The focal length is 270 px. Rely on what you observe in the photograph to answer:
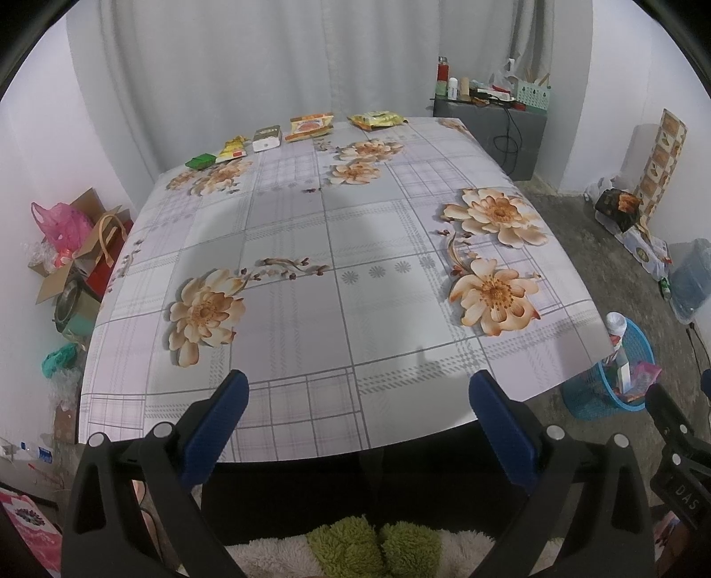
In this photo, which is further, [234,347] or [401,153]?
[401,153]

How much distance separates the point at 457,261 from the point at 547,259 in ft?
0.342

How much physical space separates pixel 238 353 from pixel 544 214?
1306 millimetres

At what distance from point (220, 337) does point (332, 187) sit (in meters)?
0.238

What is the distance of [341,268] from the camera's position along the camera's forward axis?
250 mm

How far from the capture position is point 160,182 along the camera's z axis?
469 mm

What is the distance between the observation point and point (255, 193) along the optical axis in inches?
14.06

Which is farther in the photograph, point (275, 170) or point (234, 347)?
point (275, 170)

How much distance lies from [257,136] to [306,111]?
645 millimetres

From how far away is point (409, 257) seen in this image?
25.1 centimetres

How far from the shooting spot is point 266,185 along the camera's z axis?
36.8 centimetres

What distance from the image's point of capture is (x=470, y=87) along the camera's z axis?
2.904ft

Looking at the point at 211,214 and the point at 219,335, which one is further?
the point at 211,214

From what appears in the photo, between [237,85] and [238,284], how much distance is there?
1051mm

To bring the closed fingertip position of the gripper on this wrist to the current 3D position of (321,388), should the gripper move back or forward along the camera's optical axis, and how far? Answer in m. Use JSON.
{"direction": "forward", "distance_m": 0.052}

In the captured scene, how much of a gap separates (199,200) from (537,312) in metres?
0.477

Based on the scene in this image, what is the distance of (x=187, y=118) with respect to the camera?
0.810m

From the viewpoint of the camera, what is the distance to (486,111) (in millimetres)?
836

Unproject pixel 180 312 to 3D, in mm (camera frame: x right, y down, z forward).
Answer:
(-178, 13, 237)

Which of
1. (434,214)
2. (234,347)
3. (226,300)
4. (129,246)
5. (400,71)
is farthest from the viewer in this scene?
(400,71)

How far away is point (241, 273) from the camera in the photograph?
0.851 ft

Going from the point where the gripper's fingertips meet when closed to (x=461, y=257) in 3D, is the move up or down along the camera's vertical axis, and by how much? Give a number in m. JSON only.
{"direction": "up", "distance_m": 0.074}

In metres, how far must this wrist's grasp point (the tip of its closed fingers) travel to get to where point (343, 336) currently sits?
0.076

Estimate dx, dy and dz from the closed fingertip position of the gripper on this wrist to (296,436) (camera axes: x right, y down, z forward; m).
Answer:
(-0.039, 0.056, 0.033)

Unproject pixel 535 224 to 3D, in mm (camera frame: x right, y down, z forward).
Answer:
(213, -89, 265)

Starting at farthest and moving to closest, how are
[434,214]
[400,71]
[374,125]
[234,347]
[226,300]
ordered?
[400,71]
[374,125]
[434,214]
[226,300]
[234,347]

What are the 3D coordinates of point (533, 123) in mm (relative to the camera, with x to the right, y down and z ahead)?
(822, -816, 874)
